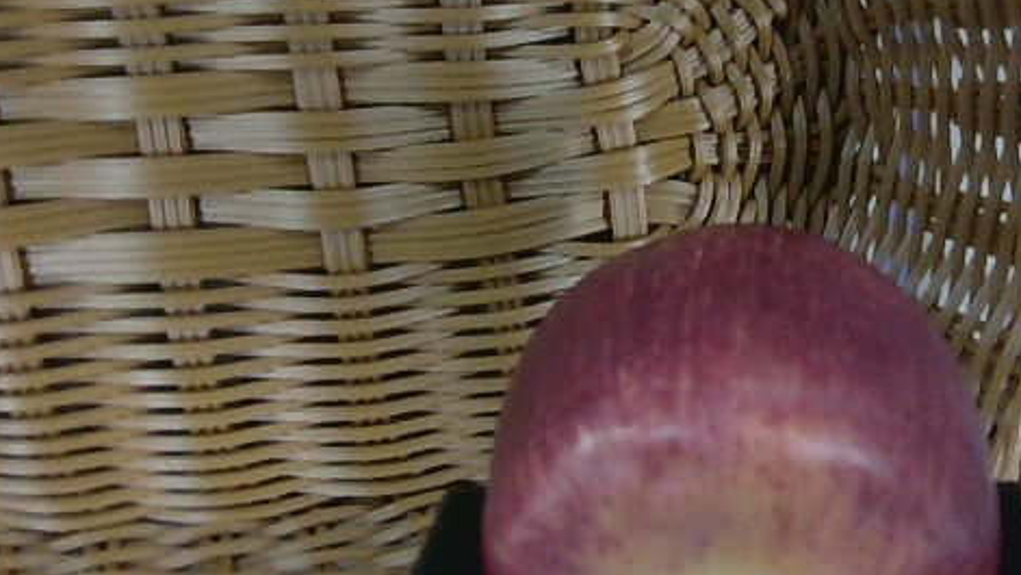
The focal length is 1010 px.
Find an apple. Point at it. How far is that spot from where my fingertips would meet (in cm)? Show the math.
Where the fingertips would meet: at (728, 528), depth ≈ 16.0 cm
Apple: at (744, 491), depth ≈ 11.6 cm
Ahead = object depth − fingertip depth = 11.6 − 16.0 = -4.4 cm
Right of the fingertips ≈ -0.1 cm
Down from the fingertips ≈ -2.0 cm
Distance = √(ahead² + right² + down²) = √((-4.4)² + (-0.1)² + (-2.0)²) = 4.8 cm
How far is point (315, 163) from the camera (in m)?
0.213
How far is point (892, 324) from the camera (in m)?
0.136
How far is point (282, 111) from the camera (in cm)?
21.0
